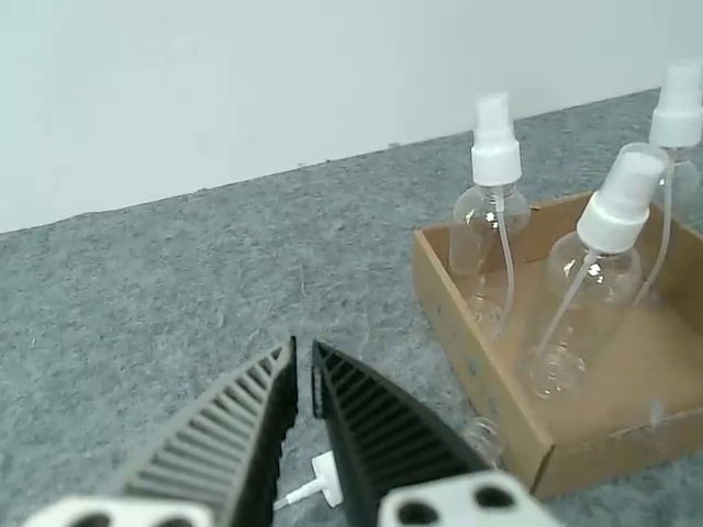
Of the spot at pixel (45,222) and the spot at pixel (89,435), the one nearer the lens is the spot at pixel (89,435).
The picture puts the spot at pixel (70,471) at a depth of 249 millimeters.
The spot at pixel (531,156) and the spot at pixel (155,452) are 436 millimeters apart.
The scene depth at the spot at pixel (633,76) is 509 millimeters.
